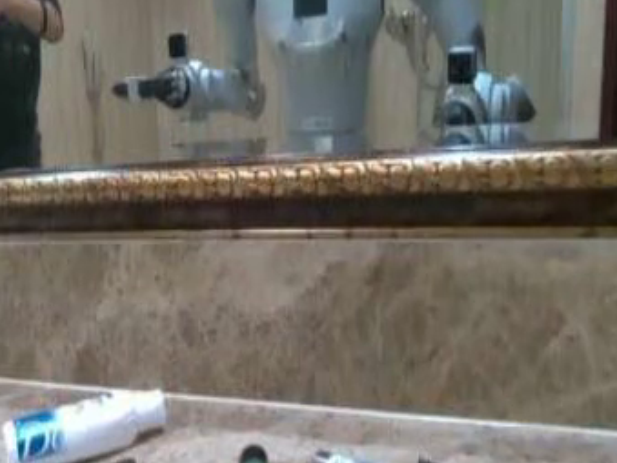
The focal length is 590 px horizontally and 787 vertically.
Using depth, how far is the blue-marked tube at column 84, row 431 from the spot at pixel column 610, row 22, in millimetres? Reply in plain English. Close to 1382 mm.
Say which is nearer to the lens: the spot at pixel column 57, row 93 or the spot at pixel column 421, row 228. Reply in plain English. The closer one is the spot at pixel column 421, row 228.
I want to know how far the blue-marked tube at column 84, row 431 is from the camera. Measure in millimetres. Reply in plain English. Depth: 487 mm.
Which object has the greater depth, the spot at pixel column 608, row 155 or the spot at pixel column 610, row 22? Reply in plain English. The farther one is the spot at pixel column 610, row 22.
